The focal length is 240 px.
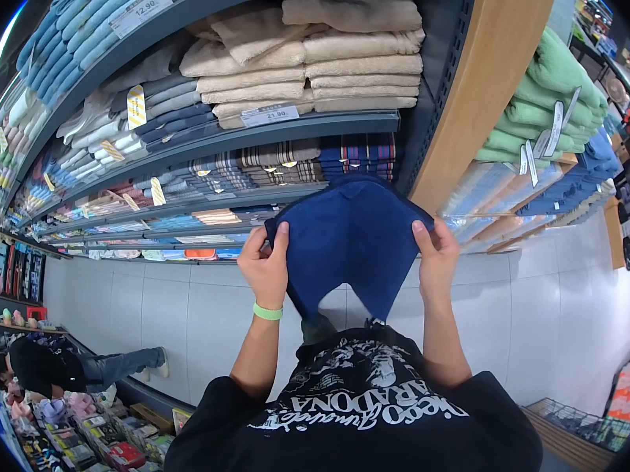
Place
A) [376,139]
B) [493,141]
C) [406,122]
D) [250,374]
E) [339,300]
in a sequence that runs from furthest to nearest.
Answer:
[339,300] → [376,139] → [406,122] → [250,374] → [493,141]

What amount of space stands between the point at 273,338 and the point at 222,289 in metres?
1.354

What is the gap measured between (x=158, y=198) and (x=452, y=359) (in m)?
0.795

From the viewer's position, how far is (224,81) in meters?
0.301

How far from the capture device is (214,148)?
499mm

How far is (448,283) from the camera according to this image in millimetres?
312

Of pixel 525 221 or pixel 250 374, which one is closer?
pixel 250 374

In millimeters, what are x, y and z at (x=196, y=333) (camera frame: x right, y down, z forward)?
(-885, 732, 1557)

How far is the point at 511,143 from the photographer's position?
0.265m

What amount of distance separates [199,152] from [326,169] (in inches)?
11.96

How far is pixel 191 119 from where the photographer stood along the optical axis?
37.4 cm

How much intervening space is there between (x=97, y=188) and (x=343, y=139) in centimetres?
79.5

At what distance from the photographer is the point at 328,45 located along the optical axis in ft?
0.830

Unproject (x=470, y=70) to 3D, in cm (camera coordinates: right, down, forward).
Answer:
(16.0, -17.0, 16.5)

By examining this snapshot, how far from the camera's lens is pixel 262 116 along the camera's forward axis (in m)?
0.375

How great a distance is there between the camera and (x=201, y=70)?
0.895 ft

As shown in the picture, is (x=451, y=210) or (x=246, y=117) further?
(x=451, y=210)

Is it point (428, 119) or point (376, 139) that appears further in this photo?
point (376, 139)

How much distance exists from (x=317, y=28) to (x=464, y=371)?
0.601 metres

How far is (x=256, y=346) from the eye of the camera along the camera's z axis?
35.4cm

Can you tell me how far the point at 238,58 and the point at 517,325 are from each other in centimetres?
186.8

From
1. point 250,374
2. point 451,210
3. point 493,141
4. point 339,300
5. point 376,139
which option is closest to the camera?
point 493,141

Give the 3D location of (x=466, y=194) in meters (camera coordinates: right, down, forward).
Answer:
(0.386, -0.107, 0.526)
